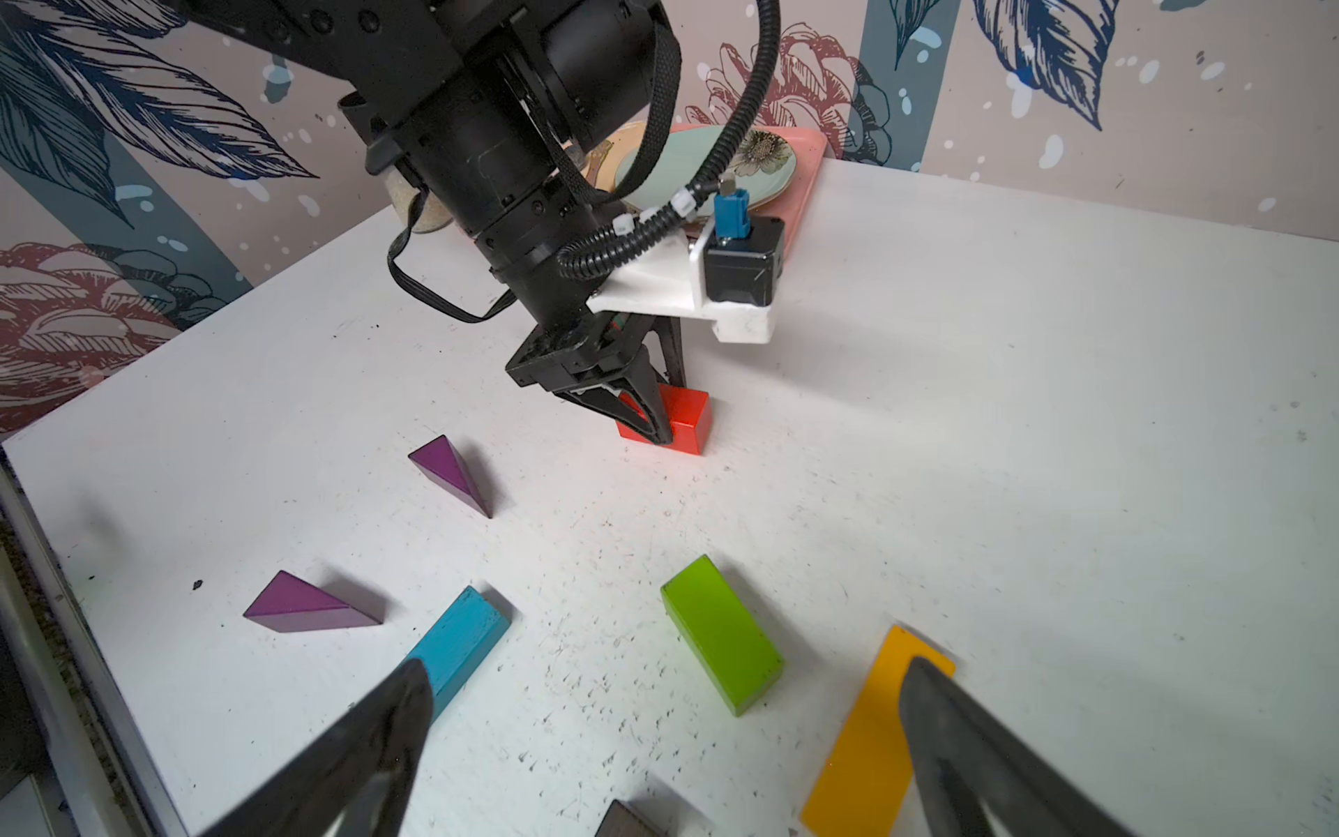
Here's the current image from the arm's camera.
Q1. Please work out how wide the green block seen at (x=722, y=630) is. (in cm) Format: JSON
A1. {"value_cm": 3.2}

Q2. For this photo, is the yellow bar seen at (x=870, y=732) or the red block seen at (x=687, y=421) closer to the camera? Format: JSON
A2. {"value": "yellow bar"}

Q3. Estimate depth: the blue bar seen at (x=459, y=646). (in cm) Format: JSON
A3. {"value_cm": 24.7}

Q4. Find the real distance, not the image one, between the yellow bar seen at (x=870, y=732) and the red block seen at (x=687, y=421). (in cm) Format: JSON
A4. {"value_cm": 17.0}

